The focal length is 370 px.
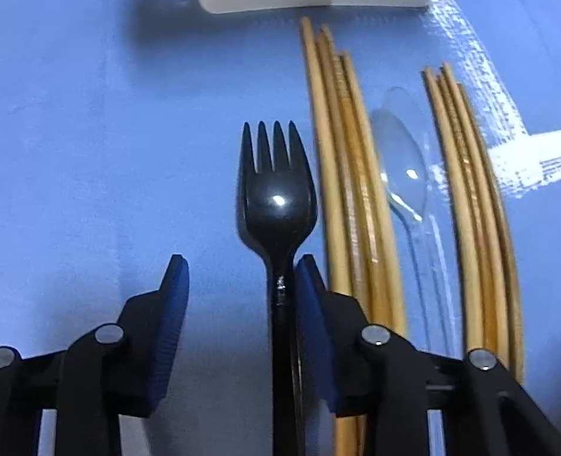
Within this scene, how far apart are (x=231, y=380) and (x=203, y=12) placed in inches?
6.42

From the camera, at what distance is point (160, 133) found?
0.138 meters

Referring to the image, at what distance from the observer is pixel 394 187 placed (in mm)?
146

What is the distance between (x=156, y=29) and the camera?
0.480ft

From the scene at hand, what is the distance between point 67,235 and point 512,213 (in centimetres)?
19.9

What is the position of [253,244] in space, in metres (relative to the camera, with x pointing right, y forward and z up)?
(-0.010, 0.136, -0.006)

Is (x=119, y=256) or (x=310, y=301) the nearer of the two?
(x=310, y=301)

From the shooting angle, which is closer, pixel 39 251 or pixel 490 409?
pixel 490 409

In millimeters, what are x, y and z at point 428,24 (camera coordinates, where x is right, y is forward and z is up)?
(85, 166, 108)

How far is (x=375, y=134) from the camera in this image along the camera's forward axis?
0.149 metres

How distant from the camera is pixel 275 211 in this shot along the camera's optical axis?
0.128 m

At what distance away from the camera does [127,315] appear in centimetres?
8.9

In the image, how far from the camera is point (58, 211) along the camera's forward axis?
12.7cm

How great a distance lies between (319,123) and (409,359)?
0.100 metres

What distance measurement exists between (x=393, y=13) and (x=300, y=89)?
0.254 ft

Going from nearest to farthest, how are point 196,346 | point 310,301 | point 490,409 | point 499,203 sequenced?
point 490,409 < point 310,301 < point 196,346 < point 499,203

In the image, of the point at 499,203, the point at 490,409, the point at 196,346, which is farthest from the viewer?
the point at 499,203

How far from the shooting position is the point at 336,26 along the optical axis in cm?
15.8

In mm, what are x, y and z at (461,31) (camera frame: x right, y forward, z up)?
(108, 169, 107)

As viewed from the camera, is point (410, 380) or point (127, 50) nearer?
point (410, 380)

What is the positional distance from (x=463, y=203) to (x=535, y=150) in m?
0.070

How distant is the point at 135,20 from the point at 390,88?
5.02 inches

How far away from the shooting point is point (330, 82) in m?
0.148
